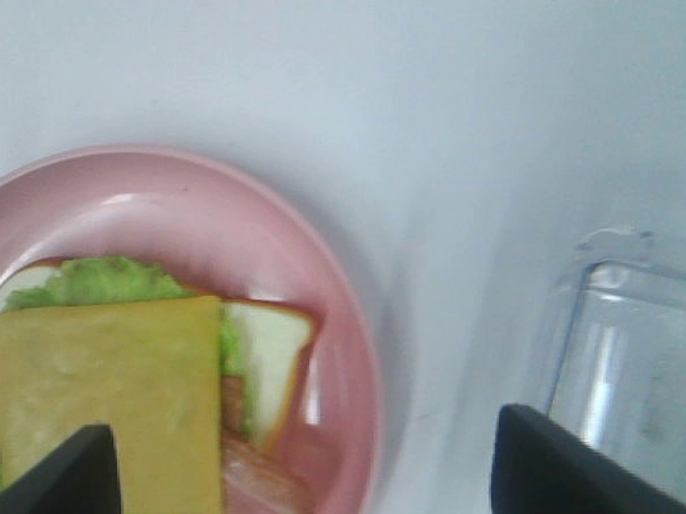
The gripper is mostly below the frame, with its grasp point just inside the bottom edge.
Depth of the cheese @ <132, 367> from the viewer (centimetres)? 24.6
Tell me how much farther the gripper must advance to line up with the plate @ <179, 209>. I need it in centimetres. 17.4
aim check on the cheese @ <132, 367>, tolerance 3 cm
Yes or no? no
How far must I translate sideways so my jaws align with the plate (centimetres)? 4.8 left
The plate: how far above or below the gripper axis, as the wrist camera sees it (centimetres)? 1.2 up
